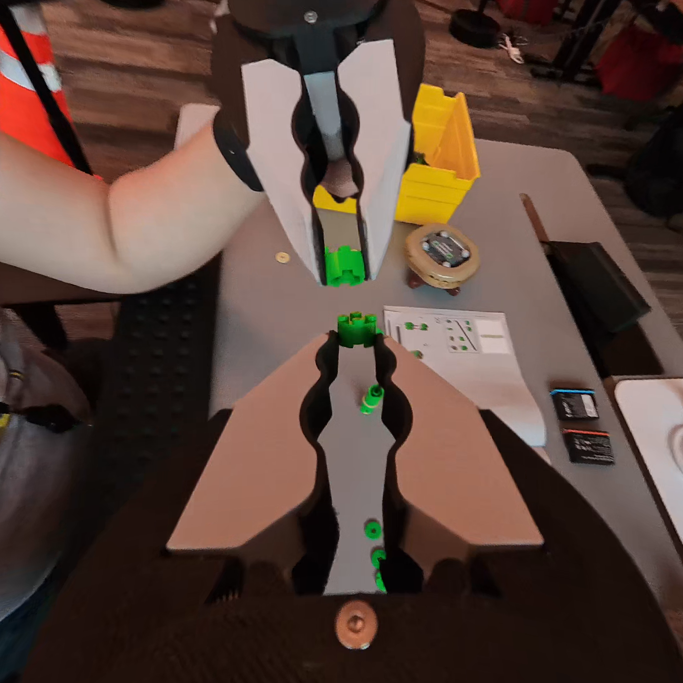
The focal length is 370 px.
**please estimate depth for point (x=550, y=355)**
48.4 centimeters.

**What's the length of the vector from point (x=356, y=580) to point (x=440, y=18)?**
Best guess: 374.1 centimeters.

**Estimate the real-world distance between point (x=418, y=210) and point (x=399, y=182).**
I'd say 43.4 centimeters.

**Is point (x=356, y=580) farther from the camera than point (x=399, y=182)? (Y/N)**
Y.

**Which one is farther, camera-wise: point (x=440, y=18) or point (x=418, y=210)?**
Point (x=440, y=18) sits farther back.

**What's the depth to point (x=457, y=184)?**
I'd say 51.0 centimeters.

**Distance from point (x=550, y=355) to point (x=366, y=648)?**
Somewhere around 52.4 centimeters.

